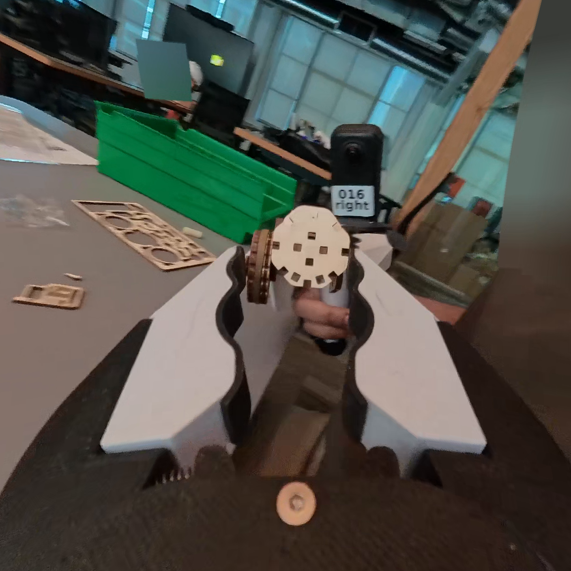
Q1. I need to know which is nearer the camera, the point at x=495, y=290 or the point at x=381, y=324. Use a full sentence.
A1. Between the point at x=381, y=324 and the point at x=495, y=290, the nearer to the camera turns out to be the point at x=381, y=324.

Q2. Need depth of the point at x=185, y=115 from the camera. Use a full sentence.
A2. The point at x=185, y=115 has a depth from the camera of 321.4 centimeters.

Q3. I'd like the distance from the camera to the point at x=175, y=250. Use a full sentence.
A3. The distance between the camera and the point at x=175, y=250 comes out to 41.0 centimeters.

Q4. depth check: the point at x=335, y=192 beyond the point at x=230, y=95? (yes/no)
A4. No.

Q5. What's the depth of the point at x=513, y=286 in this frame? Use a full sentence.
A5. Seen from the camera, the point at x=513, y=286 lies at a depth of 21.0 centimeters.

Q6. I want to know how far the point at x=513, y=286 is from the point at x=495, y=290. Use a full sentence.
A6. The distance from the point at x=513, y=286 to the point at x=495, y=290 is 1.8 centimeters.

